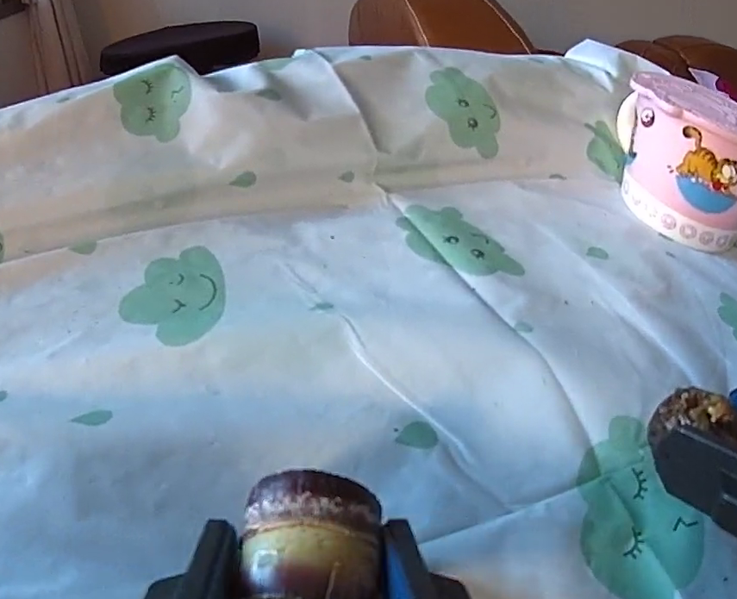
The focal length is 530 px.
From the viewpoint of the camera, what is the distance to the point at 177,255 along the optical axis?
0.222 meters

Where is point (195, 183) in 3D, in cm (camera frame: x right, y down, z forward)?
(-8.3, -6.0, 24.7)

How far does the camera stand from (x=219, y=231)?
237 millimetres

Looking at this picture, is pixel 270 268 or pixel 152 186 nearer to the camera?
pixel 270 268

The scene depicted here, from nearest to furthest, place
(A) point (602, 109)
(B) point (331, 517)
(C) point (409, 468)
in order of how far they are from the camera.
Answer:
(B) point (331, 517) → (C) point (409, 468) → (A) point (602, 109)

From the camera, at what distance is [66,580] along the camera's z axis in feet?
0.343

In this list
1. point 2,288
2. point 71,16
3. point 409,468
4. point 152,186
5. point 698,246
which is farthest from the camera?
point 71,16

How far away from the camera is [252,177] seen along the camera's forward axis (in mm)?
254

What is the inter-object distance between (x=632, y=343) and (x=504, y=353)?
0.060 metres

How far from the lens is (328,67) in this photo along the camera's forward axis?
0.950 ft

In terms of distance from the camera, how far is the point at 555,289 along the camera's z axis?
0.218 metres

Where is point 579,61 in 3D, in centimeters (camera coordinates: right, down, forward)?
(17.5, -20.2, 38.1)

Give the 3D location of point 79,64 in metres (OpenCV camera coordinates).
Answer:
(-1.122, -1.033, 1.786)

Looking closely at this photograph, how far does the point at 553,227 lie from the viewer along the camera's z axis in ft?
0.859

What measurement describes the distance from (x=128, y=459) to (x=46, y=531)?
0.033 m

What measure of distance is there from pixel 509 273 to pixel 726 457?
135mm

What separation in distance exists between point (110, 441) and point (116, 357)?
0.132 feet

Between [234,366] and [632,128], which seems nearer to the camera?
[234,366]

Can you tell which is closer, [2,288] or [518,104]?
[2,288]

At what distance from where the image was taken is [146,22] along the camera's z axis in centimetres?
195.4

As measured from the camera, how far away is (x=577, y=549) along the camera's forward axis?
0.123 meters

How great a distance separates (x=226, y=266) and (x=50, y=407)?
0.095m

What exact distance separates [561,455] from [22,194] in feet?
0.862
